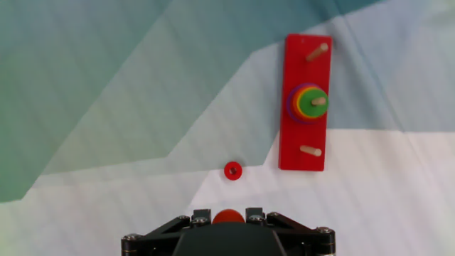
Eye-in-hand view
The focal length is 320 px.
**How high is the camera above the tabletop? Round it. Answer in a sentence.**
The camera is 43 cm above the tabletop.

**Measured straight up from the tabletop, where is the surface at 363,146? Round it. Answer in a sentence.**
The surface at 363,146 is 0 cm above the tabletop.

